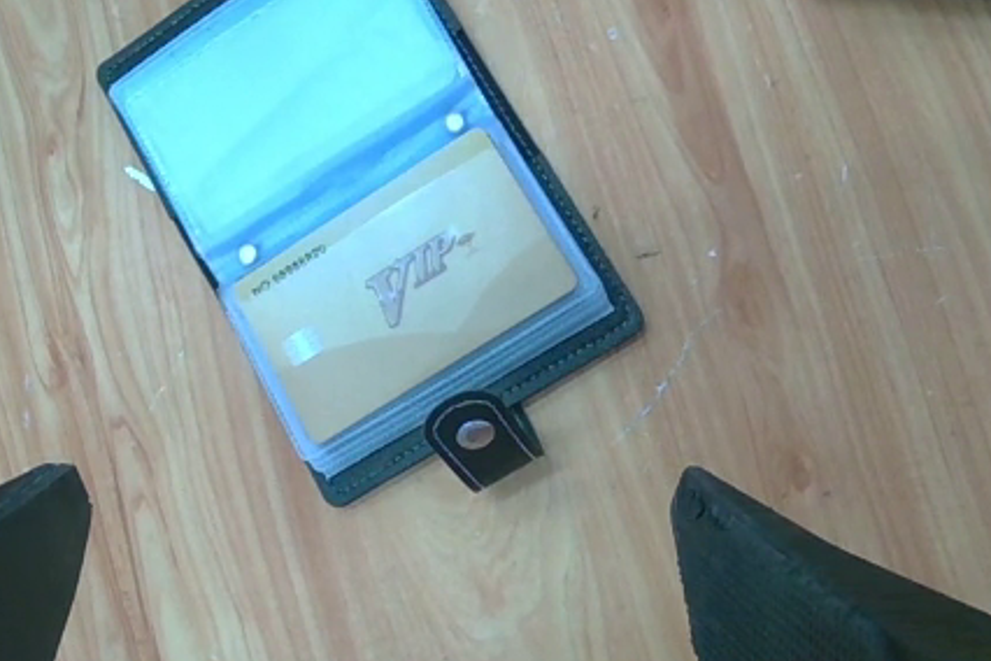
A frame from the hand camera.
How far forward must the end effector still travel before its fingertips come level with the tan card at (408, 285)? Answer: 0.113 m.
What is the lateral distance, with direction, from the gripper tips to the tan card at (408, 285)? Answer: Right by 0.006 m.
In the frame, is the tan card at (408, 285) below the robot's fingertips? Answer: No.
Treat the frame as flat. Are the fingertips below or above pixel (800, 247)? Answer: Below.
